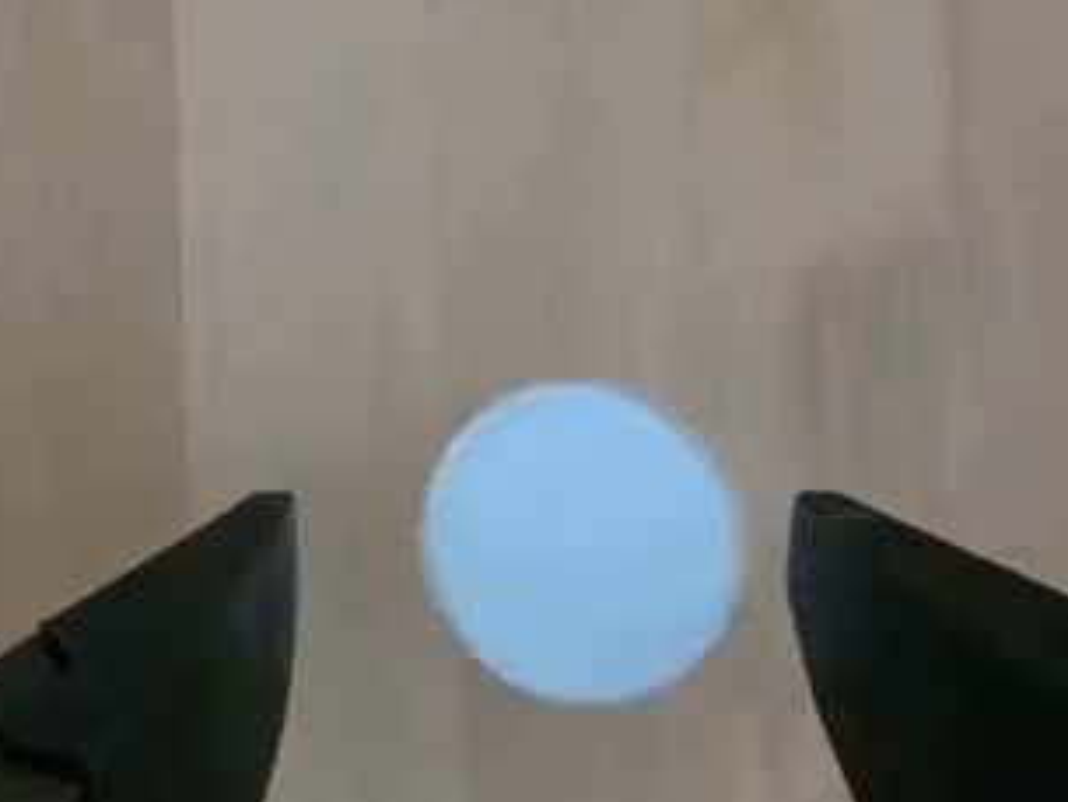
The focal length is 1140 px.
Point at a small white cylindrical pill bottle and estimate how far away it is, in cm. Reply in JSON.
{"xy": [583, 541], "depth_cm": 12.8}
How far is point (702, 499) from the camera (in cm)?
12.8
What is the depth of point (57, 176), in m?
0.20
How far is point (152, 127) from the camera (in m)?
0.20
